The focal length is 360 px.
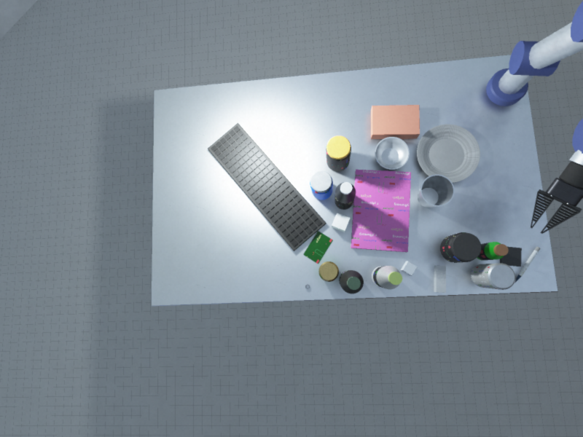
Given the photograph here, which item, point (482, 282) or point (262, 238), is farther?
point (262, 238)

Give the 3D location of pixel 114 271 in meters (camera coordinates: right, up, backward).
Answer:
(-1.045, -0.312, -2.129)

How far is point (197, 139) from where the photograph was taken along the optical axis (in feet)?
3.873

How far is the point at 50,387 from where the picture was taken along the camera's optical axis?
2073 mm

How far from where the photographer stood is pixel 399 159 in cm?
109.1

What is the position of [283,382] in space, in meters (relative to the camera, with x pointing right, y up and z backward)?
(-0.045, -0.884, -1.936)

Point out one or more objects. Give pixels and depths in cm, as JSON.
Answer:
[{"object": "plate", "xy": [448, 152], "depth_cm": 108.1}, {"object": "keyboard", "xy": [267, 186], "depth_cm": 111.7}, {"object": "box", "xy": [395, 121], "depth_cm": 107.5}, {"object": "jar", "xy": [321, 185], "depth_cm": 99.9}]

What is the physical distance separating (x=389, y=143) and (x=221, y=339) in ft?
4.761

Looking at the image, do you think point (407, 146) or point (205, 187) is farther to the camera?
point (205, 187)

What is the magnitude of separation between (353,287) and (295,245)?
29.0 centimetres

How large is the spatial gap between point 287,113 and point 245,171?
23.3cm

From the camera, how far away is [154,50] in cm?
231.0

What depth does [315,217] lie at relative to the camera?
1.084 metres

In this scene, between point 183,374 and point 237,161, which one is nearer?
point 237,161

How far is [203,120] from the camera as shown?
118.8 cm

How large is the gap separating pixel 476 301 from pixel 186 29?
2.365 meters

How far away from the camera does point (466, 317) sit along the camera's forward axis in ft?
6.174

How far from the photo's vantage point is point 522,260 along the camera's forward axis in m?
1.019
